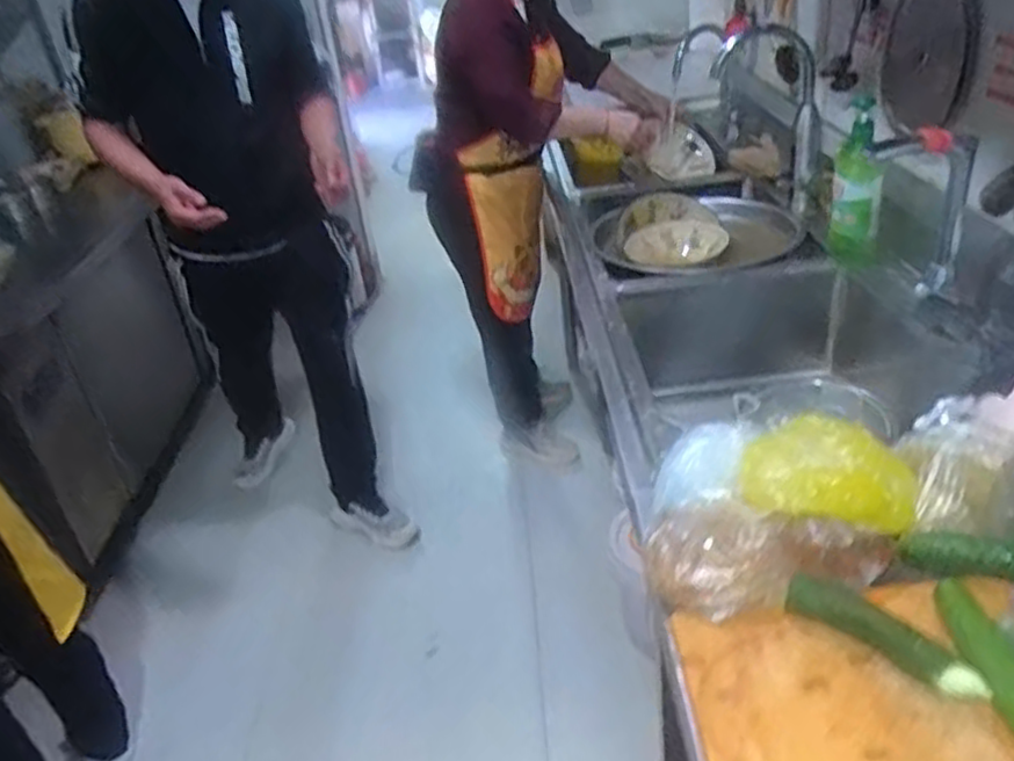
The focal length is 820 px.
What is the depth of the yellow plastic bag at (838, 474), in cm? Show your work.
Opposite edges: (741, 455), (918, 487)
Real size ≈ 17.8 cm
Size in pixels = √((918 − 741)² + (487 − 455)²) = 180 px
Depth = focal length × real size / size in pixels = 820 × 17.8 / 180 = 81.1 cm
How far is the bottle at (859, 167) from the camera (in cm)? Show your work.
Opposite edges: (865, 94), (850, 258)
Real size ≈ 28.4 cm
Size in pixels = √((865 − 850)² + (258 − 94)²) = 165 px
Depth = focal length × real size / size in pixels = 820 × 28.4 / 165 = 141.1 cm
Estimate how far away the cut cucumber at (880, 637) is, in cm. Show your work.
Opposite edges: (788, 584), (991, 691)
Real size ≈ 19.0 cm
Size in pixels = √((991 − 788)² + (691 − 584)²) = 229 px
Depth = focal length × real size / size in pixels = 820 × 19.0 / 229 = 68.0 cm
